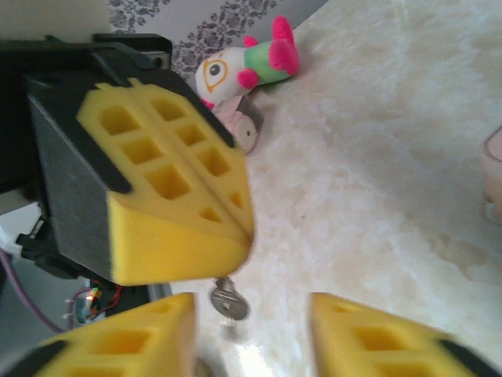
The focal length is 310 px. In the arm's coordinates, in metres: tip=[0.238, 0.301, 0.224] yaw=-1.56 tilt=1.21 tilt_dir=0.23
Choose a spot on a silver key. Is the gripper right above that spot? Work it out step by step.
Silver key: at (230, 301)
Spot straight below the gripper: below the picture
Offset right in the picture ~ -0.011 m
Offset up in the picture ~ 0.006 m
Picture right, in the arm's axes = (cos(yaw), sin(yaw)) = (cos(-1.56), sin(-1.56)) = (0.011, -1.000)
Picture up, in the arm's axes = (-sin(yaw), cos(yaw)) = (1.000, 0.011)
Move = offset right * picture right + offset up * picture up = -0.011 * (0.011, -1.000) + 0.006 * (1.000, 0.011) = (0.006, 0.011) m
New position = tip + move = (0.238, 0.301) + (0.006, 0.011) = (0.244, 0.312) m
Length of the move = sqrt(0.006**2 + 0.011**2) = 0.013 m
Lined up (within 0.02 m)? 0.013 < 0.02, so yes
